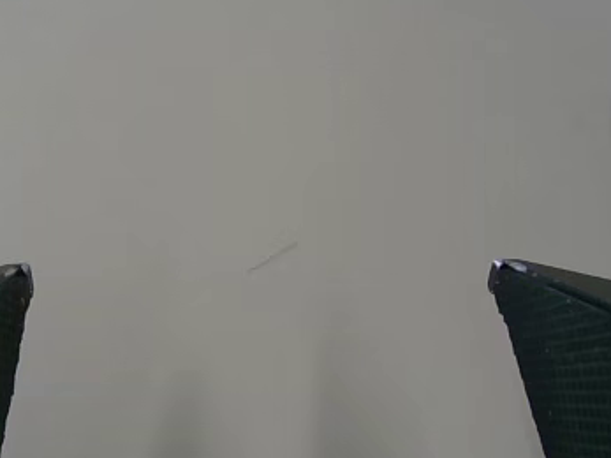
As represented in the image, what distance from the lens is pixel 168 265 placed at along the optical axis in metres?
0.17

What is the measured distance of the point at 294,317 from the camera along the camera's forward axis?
161mm

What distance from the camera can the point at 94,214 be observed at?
0.18 meters

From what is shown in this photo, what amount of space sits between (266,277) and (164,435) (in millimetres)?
46

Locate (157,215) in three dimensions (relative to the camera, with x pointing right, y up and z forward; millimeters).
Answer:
(-40, 3, 181)

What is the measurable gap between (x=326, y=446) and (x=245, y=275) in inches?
1.82

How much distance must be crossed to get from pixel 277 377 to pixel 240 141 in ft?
0.26

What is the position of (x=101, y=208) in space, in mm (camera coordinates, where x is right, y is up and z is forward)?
(-55, 5, 182)

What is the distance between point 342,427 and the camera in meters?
0.14

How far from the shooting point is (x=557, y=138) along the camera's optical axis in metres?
0.20

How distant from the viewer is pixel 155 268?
16.8 centimetres

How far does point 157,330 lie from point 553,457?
0.301 ft

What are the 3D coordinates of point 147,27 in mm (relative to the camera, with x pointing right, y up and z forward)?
(-57, 72, 244)

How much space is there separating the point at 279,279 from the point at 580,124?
103mm

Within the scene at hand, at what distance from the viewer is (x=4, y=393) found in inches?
3.43

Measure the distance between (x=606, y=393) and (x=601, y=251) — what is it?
0.11 m

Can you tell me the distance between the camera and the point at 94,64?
0.23 m

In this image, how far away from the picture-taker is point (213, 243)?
0.17 meters
